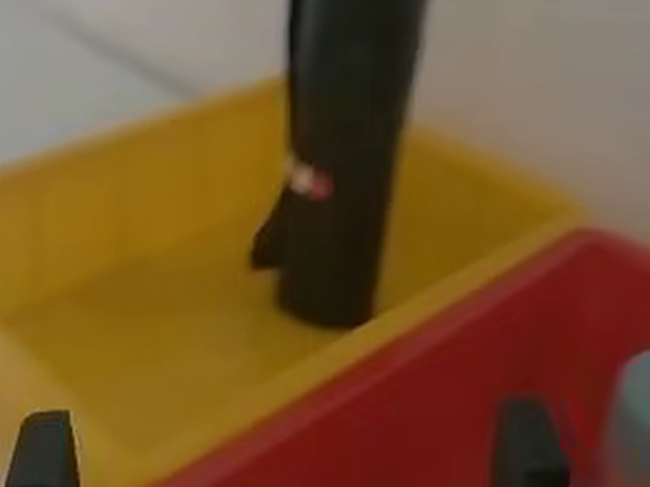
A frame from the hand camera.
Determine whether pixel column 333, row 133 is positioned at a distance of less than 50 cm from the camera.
yes
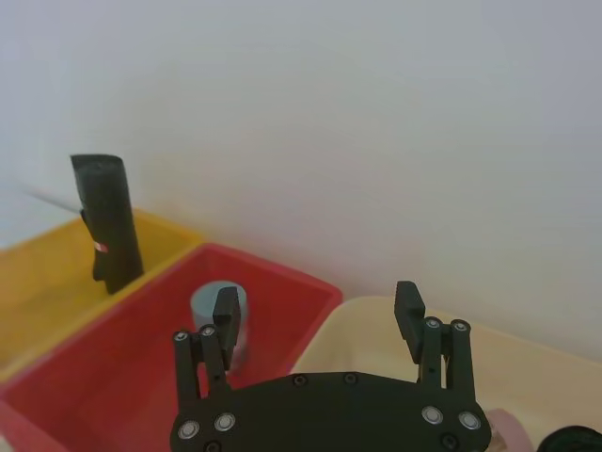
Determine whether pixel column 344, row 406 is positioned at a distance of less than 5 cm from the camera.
no
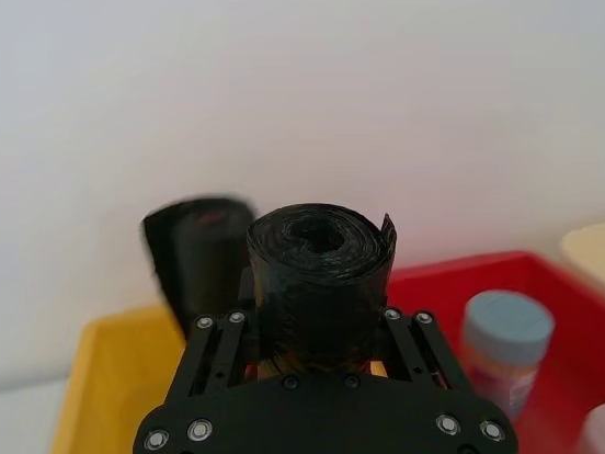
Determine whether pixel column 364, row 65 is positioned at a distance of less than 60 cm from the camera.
yes
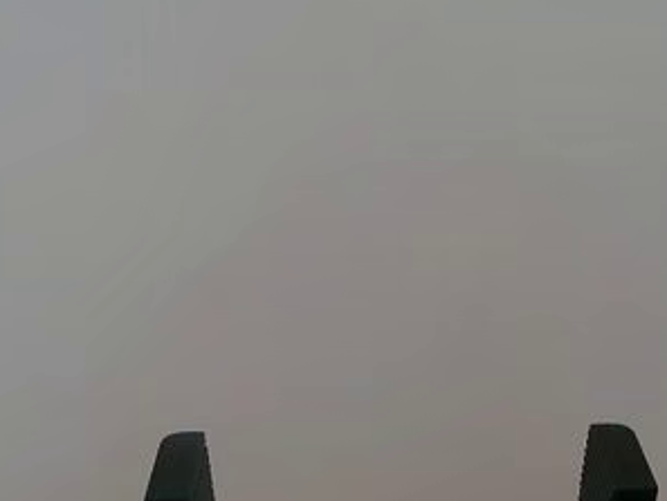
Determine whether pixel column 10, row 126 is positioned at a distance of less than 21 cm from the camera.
no
